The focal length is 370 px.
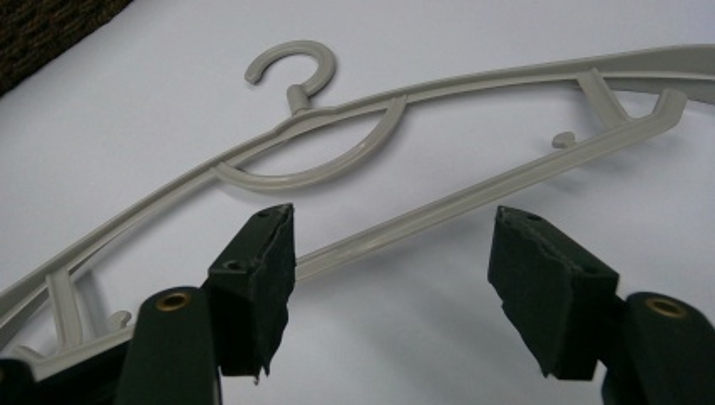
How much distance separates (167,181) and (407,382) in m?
0.187

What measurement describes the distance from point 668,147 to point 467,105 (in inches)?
3.88

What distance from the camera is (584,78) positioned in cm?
19.7

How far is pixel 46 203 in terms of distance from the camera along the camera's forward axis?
9.79 inches

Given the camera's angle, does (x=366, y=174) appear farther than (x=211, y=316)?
Yes

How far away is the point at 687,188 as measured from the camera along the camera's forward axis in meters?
0.165

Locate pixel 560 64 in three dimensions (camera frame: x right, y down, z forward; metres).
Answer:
(0.113, -0.076, 0.202)

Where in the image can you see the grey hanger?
(439,206)

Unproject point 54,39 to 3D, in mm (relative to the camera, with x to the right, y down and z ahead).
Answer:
(-265, -143, 320)

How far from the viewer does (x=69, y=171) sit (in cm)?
25.9

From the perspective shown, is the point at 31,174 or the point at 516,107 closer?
the point at 516,107

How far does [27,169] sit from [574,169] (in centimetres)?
36.2

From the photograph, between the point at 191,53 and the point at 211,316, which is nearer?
the point at 211,316

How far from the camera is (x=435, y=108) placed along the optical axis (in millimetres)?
216

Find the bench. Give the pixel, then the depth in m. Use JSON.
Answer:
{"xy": [127, 127], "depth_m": 0.268}

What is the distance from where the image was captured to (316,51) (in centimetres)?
25.8

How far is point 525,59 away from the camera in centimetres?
21.9

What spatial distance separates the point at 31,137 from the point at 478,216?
337 mm

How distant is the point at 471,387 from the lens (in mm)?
147
